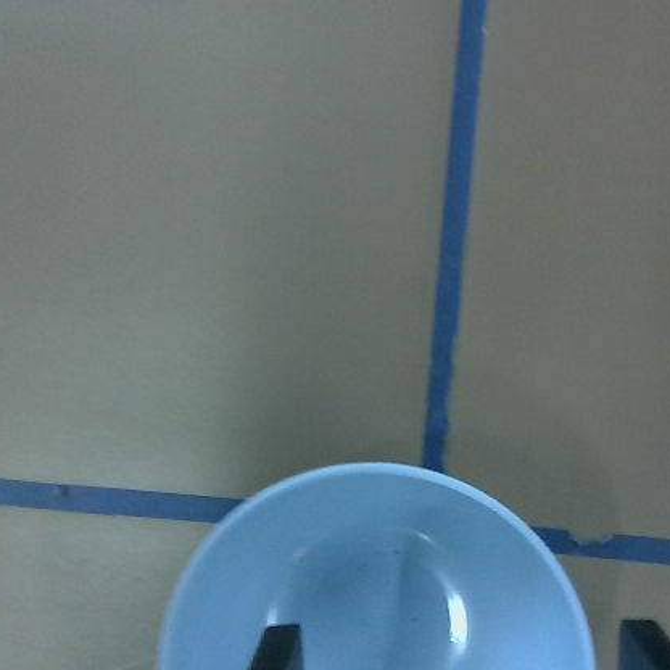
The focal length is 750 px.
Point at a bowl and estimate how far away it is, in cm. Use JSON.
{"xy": [448, 643], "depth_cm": 27.5}
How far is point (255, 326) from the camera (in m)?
0.279
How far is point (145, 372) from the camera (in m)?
0.279
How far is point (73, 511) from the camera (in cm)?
28.0
